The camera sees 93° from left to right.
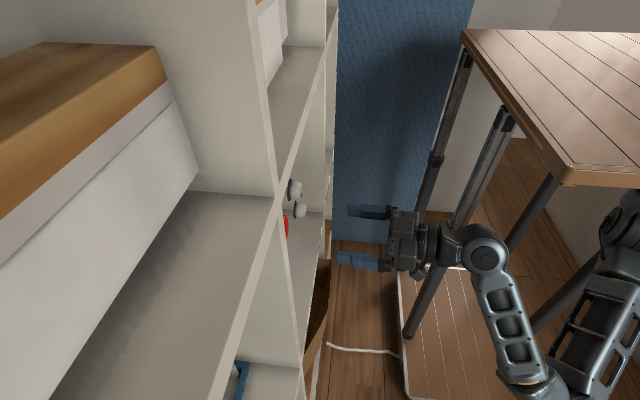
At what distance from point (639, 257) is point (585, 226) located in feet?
5.956

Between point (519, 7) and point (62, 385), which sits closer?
point (62, 385)

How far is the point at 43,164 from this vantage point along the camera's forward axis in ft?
0.523

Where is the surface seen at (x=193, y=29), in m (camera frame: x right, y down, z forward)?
(-0.095, -0.128, 0.228)

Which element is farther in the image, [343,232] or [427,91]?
[343,232]

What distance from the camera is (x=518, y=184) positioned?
2.654 metres

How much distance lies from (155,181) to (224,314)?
12.3 centimetres

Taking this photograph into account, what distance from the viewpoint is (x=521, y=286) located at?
1.937 meters

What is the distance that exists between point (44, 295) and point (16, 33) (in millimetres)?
225

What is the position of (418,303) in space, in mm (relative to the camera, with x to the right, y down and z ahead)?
(428, 449, 1320)

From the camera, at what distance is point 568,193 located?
7.194 feet

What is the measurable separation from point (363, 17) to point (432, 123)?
594 mm

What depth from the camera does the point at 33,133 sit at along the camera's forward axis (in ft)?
0.503

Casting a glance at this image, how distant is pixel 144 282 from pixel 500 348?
0.544 m

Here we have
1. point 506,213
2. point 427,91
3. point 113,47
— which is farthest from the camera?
point 506,213

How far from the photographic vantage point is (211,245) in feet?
0.955

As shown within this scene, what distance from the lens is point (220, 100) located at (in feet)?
0.873

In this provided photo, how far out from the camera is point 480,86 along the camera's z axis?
5.666ft

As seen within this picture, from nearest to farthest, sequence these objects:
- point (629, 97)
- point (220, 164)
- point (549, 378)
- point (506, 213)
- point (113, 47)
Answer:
point (113, 47) → point (220, 164) → point (549, 378) → point (629, 97) → point (506, 213)

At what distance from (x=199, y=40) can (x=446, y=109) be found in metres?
1.108

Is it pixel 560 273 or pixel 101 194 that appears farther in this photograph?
pixel 560 273

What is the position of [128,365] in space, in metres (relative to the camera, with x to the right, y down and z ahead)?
(-0.135, 0.117, 0.214)

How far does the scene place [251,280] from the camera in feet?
0.895
